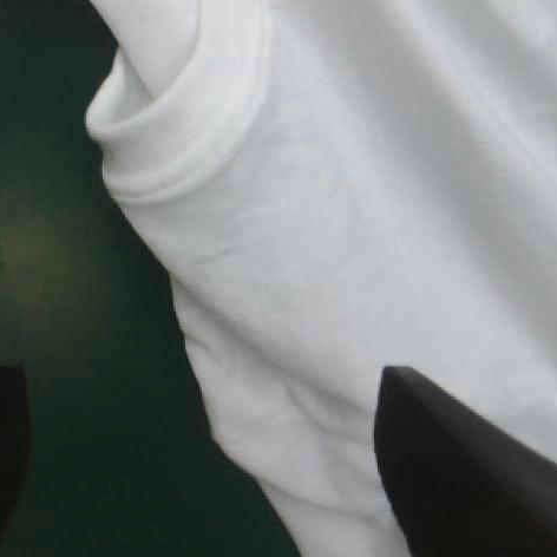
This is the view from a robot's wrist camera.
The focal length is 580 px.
**Project the fingertip-to-sleeve hem seen at 182,154 vector onto the approach axis: how long is it? Use a full sentence.**
Along the gripper's pointing direction, the sleeve hem seen at 182,154 lies ahead of the fingertips by 8.7 centimeters.

**alignment move for the sleeve hem seen at 182,154? Use a full sentence.**
The lateral and vertical move bringing the gripper in line with the sleeve hem seen at 182,154 is 0.7 centimeters left and 3.6 centimeters up.

